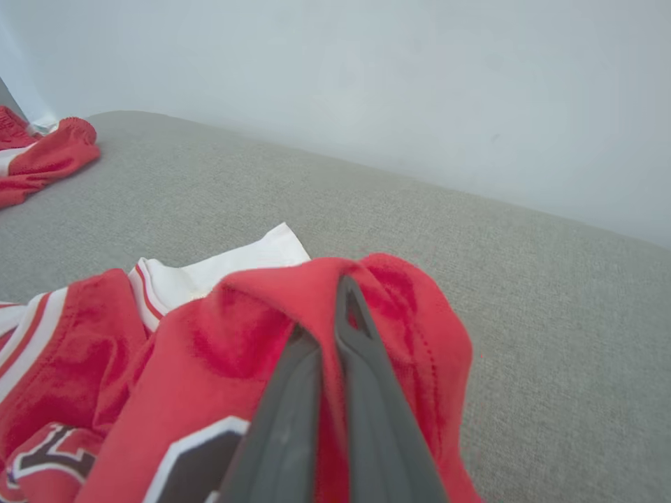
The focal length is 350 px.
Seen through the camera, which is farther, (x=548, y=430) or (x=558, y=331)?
(x=558, y=331)

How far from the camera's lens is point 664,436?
152 mm

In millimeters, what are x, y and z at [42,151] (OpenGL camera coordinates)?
(-310, 106, -369)

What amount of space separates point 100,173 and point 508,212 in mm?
417

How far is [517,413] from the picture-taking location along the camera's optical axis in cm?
16.6

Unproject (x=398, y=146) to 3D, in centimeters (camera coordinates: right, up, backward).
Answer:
(9.0, 15.0, -49.5)

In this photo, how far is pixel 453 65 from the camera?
1.321 feet

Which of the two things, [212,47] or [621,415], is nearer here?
[621,415]

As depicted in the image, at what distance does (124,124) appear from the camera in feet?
1.621

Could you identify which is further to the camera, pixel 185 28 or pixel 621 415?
pixel 185 28

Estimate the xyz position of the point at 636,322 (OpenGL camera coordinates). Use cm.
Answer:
(19.4, -4.5, -20.4)

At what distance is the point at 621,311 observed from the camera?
0.211 metres

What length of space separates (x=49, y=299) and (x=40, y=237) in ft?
0.504

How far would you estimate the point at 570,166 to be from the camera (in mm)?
395

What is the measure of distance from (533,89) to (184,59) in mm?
548

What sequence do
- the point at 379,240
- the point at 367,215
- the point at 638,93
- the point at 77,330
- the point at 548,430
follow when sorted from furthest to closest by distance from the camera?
1. the point at 638,93
2. the point at 367,215
3. the point at 379,240
4. the point at 77,330
5. the point at 548,430

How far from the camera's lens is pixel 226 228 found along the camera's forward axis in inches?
11.39

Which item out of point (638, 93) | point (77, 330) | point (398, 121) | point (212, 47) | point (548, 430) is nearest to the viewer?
point (548, 430)

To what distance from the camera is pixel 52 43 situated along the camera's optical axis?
0.766 meters

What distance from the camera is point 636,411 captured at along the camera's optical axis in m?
0.163

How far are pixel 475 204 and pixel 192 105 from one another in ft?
1.881

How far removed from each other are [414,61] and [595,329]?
1.186ft

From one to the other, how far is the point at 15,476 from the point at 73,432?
0.084 feet
